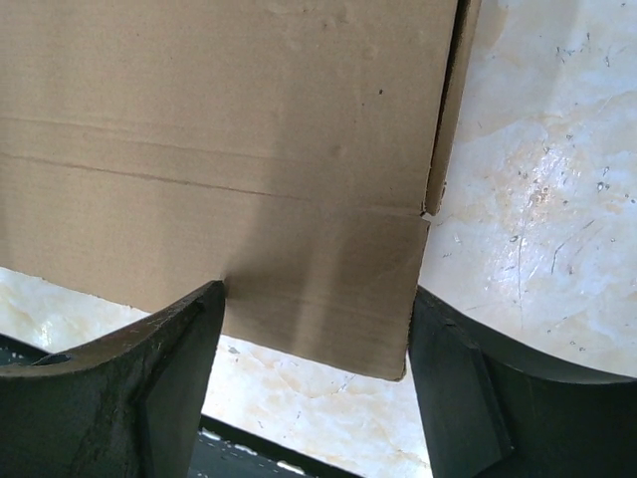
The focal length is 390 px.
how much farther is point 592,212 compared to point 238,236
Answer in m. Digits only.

0.033

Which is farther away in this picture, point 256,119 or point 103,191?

point 103,191

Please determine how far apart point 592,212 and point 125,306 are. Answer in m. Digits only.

0.291

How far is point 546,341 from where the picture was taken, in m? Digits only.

0.203

